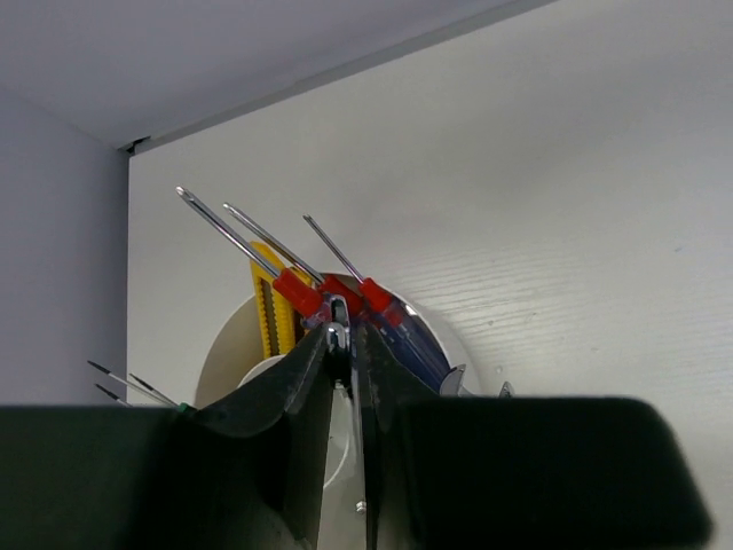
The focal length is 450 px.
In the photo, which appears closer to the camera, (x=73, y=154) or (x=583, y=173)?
(x=583, y=173)

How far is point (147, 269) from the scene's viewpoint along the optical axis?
0.405 m

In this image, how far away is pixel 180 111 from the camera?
417 mm

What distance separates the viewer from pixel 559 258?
273 millimetres

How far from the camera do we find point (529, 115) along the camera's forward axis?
297mm

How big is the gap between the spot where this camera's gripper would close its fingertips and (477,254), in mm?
168

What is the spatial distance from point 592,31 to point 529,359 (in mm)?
218

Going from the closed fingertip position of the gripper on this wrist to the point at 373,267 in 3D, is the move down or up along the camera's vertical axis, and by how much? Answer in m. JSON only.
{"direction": "up", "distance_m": 0.027}

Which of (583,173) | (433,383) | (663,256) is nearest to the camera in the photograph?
(433,383)

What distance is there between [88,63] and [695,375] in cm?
47.0

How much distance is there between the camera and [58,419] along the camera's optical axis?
3.3 cm

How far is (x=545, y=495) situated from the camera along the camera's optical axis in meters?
0.030

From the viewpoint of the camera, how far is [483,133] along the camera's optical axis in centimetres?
30.6

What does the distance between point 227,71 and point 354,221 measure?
0.177 meters

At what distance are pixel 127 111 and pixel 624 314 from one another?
0.439m

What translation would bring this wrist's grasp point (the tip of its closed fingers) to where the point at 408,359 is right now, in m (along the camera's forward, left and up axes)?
(0.055, -0.027, -0.018)

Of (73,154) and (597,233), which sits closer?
(597,233)

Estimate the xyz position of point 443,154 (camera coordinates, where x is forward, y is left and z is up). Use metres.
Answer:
(0.315, -0.058, 0.090)

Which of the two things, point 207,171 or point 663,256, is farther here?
point 207,171

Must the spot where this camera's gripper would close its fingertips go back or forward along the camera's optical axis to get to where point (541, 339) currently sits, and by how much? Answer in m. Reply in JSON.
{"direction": "forward", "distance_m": 0.119}

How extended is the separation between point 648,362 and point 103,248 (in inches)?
18.21

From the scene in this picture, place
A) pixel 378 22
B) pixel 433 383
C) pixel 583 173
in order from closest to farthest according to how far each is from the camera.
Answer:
pixel 433 383 → pixel 583 173 → pixel 378 22

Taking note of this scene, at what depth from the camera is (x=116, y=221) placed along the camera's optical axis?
45.6 cm

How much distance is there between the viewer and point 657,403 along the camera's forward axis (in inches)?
9.44

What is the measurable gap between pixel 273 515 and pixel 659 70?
1.066 ft

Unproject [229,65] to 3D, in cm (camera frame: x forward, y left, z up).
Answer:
(36.8, 11.0, 17.9)

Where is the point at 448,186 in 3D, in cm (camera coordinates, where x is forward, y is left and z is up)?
(30.9, -6.0, 6.6)
